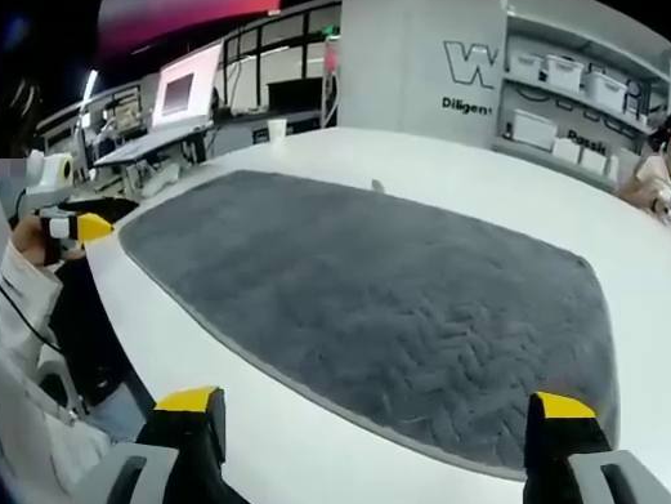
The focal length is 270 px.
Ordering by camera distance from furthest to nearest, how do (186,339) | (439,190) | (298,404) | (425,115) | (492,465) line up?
(425,115) > (439,190) > (186,339) > (298,404) > (492,465)

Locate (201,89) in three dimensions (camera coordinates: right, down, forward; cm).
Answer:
(-37.9, -44.7, 58.8)

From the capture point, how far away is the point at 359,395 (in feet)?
0.516

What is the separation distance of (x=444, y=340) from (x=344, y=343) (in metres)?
0.077

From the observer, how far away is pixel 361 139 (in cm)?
92.8

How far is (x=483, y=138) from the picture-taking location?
2.218 m

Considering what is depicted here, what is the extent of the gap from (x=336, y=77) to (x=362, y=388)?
118.42 inches

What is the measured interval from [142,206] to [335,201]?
44.0cm

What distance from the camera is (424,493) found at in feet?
0.326

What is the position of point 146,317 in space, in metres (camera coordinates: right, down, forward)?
(-0.195, 0.061, 0.222)

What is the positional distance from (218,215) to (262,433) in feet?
1.119

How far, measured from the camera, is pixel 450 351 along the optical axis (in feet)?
0.590

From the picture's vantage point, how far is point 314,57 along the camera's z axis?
321.8cm

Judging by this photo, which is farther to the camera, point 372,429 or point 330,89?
point 330,89

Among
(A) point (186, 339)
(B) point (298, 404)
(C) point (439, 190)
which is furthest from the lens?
(C) point (439, 190)

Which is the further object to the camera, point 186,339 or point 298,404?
point 186,339

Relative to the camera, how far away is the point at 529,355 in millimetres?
165

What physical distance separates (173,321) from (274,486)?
17.5cm

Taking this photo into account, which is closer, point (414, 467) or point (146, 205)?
point (414, 467)

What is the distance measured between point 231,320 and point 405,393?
15.2 cm

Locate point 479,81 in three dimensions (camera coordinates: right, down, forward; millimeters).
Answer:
(1309, -1673, 1973)

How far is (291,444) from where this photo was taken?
0.433 ft

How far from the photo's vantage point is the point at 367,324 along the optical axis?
0.689 ft
